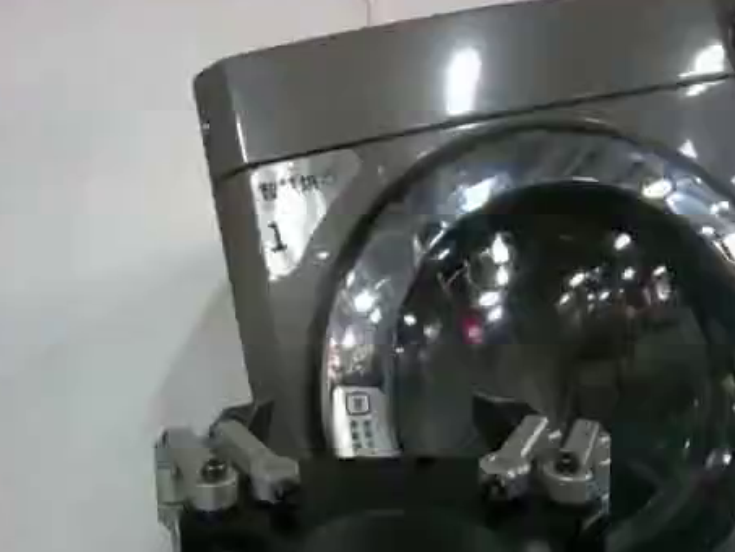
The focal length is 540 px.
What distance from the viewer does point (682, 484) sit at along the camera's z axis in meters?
0.609

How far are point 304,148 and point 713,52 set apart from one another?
1.720 feet

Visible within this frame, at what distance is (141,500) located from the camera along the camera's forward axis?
1200 mm

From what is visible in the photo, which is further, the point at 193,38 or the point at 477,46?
the point at 193,38

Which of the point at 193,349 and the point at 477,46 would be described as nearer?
the point at 477,46

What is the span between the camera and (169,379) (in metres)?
1.250

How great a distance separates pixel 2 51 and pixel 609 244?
1464mm

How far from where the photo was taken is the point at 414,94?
594 millimetres

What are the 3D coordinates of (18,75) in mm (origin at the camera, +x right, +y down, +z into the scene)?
(-869, -498, 1295)

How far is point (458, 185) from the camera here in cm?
57.1

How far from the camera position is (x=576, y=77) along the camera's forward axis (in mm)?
634

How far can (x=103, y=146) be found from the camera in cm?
130.2

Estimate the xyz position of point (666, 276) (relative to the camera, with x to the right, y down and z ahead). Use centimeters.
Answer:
(34.1, 0.1, 62.3)

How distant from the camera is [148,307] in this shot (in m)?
1.265

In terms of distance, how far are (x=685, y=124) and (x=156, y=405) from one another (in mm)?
1160

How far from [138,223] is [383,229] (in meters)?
0.929

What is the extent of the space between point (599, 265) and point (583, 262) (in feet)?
0.065

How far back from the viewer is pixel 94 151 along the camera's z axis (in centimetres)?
129.7

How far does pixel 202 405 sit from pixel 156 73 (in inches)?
33.06

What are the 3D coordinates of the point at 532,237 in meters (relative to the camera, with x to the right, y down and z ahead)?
(0.187, -0.043, 0.613)

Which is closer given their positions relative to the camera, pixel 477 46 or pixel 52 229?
pixel 477 46
